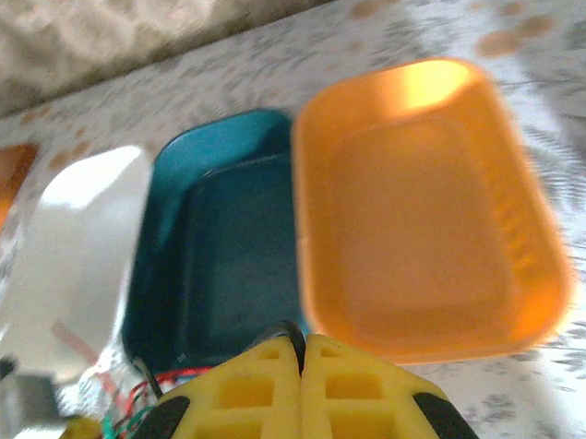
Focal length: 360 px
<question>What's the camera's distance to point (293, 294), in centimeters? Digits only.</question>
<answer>32.2</answer>
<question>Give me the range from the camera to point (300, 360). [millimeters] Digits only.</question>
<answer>77</answer>
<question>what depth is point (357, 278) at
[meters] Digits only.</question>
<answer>0.307</answer>
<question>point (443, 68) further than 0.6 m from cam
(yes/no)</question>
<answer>no</answer>
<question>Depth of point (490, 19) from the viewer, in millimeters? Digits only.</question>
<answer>387</answer>
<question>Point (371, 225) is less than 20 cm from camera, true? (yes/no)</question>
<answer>no</answer>
